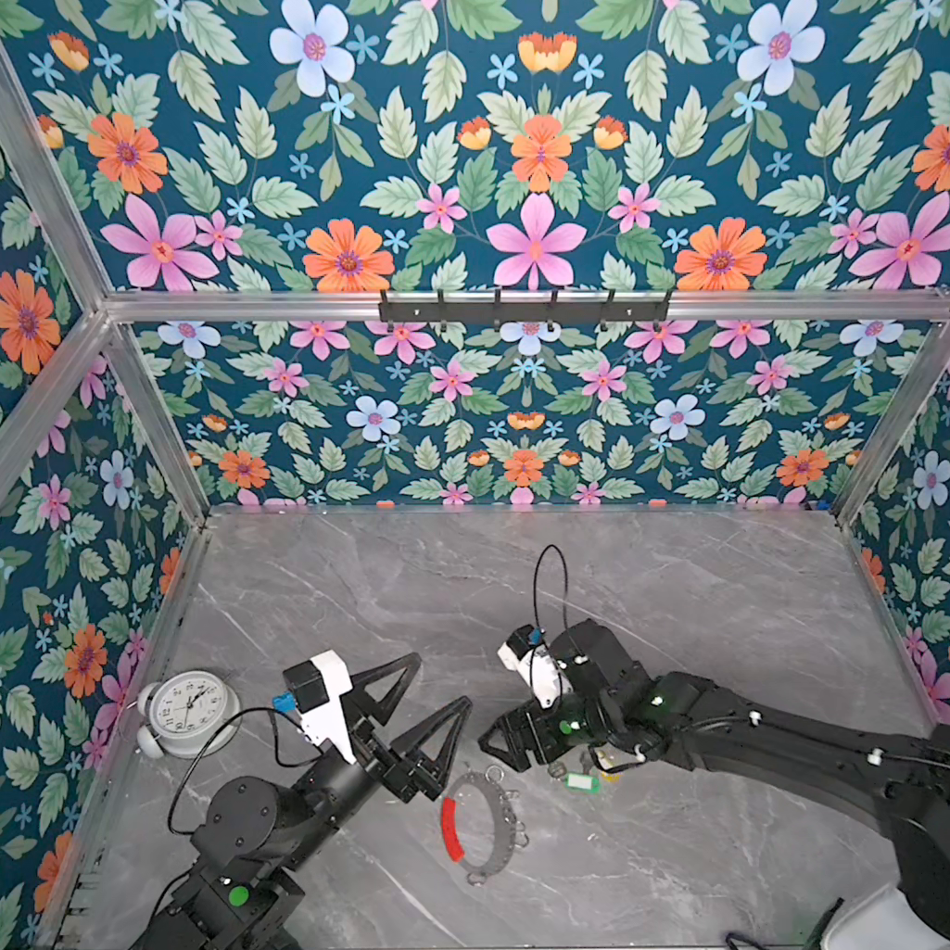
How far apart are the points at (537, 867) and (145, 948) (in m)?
0.468
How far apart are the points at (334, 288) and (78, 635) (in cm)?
59.8
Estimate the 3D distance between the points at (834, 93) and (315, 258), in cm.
64.8
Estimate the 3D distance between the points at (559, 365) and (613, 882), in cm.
73.6
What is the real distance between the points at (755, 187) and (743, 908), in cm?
88.4
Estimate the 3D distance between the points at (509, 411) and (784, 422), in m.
0.460
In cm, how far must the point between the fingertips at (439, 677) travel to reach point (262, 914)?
24.1
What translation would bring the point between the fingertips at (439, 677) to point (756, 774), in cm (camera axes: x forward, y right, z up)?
-6.7, 27.0, -7.0
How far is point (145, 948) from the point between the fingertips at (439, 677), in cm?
31.0
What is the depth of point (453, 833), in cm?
87.1
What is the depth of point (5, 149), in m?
0.781
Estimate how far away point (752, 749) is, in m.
0.554
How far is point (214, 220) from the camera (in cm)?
87.2
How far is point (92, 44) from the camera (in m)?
0.725
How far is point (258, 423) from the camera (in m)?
1.125
